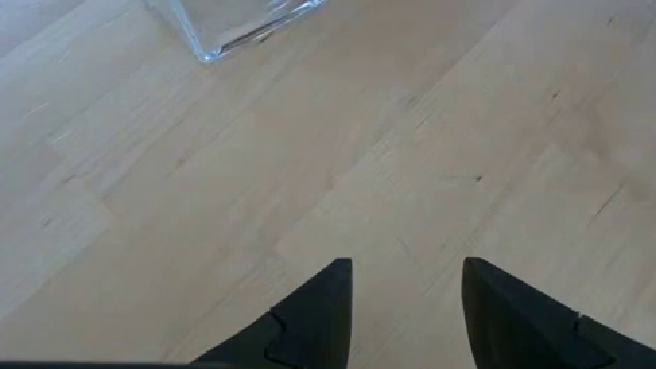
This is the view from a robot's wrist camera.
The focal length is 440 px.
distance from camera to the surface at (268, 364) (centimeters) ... 6
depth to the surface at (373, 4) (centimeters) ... 18
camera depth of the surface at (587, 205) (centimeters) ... 14
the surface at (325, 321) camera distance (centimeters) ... 7
